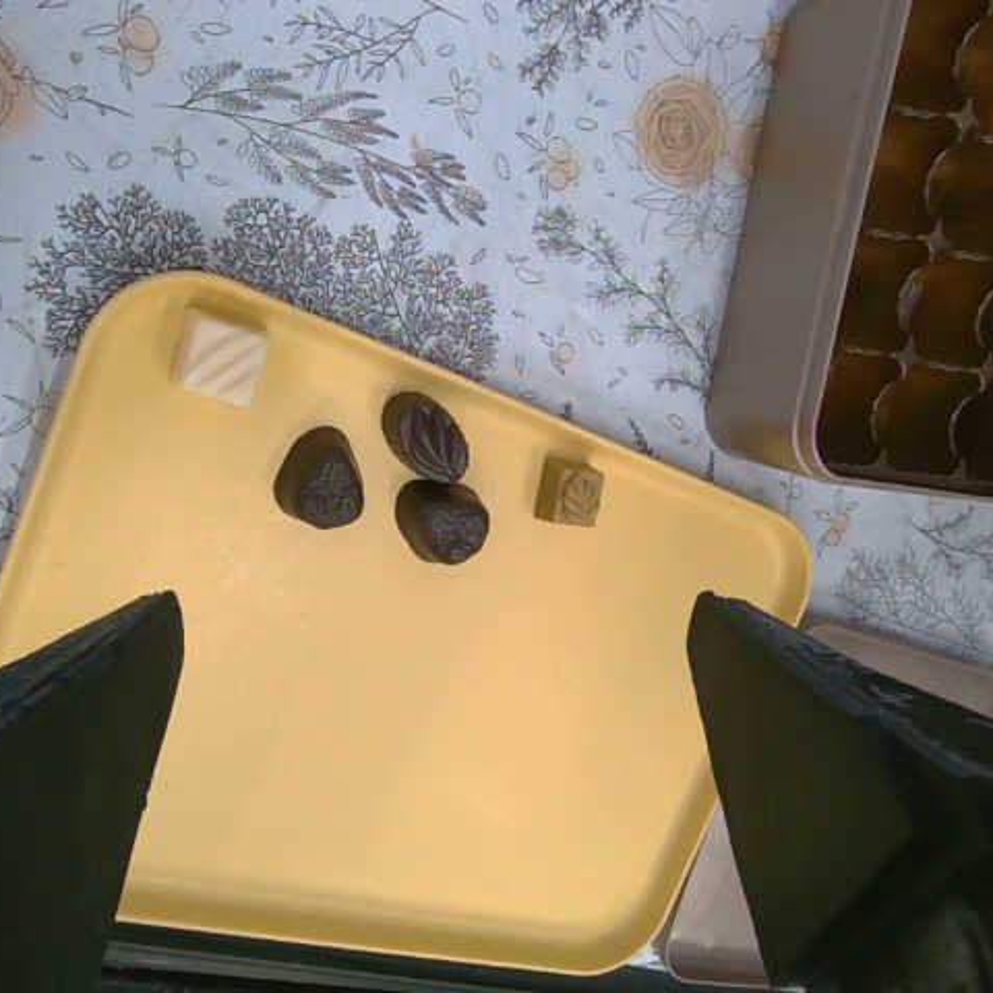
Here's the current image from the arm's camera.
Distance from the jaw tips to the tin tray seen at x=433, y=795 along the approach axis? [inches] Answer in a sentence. The remaining forward travel before the fingers are even with the tin tray seen at x=433, y=795 is 2.3 in.
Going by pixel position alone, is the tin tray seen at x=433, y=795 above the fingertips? No.
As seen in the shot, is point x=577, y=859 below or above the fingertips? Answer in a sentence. Point x=577, y=859 appears below the fingertips in the shot.
